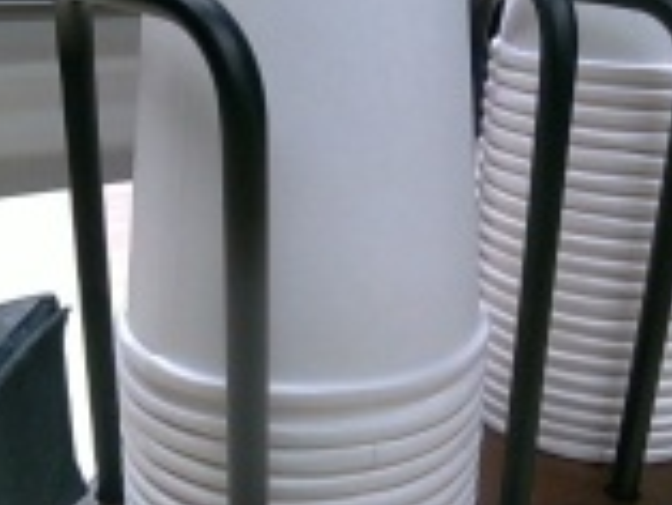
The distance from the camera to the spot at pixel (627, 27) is 21 centimeters.
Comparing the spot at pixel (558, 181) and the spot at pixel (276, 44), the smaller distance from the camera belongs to the spot at pixel (276, 44).
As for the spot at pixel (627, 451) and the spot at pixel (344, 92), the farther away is the spot at pixel (627, 451).
